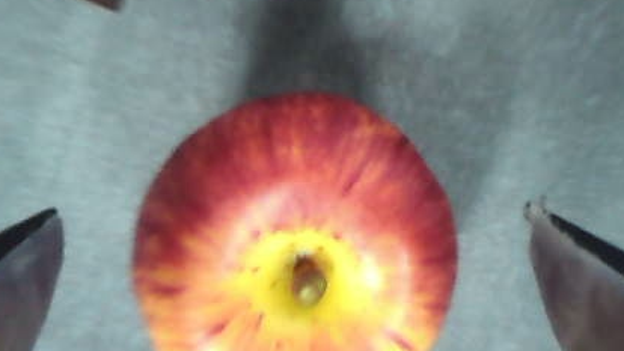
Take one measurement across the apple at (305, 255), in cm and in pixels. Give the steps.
True size ≈ 6.9 cm
Endpoints: (133, 280), (454, 234)
Size in the image = √((454 - 133)² + (280 - 234)²) = 324 px
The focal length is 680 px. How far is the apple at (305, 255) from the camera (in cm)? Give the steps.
Depth = focal length · true size / size in the image = 680 · 6.9 / 324 = 14.5 cm
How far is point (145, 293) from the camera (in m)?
0.141
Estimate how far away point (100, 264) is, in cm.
20.3
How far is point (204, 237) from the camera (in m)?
0.136
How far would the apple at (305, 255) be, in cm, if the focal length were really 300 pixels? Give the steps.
Depth = focal length · true size / size in the image = 300 · 6.9 / 324 = 6.4 cm
